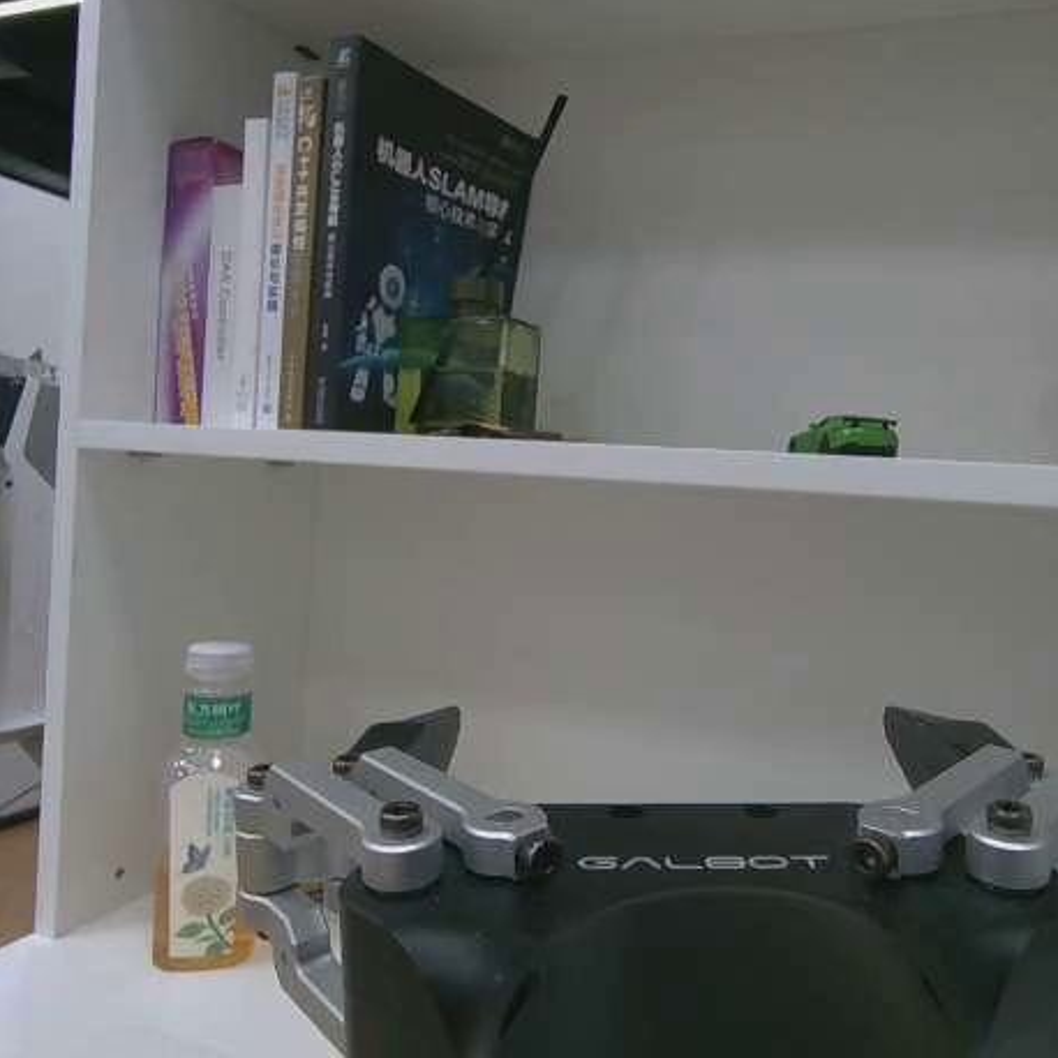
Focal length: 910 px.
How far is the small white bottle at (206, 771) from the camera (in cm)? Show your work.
Real span ≈ 20.5 cm
Endpoints: (202, 969), (210, 644)
Span in pixels = √((210 − 202)² + (969 − 644)²) = 325 px
Distance = focal length × real span / span in pixels = 910 × 20.5 / 325 = 57.4 cm
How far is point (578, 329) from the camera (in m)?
0.729
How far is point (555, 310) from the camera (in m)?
0.736
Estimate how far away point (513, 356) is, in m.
0.612
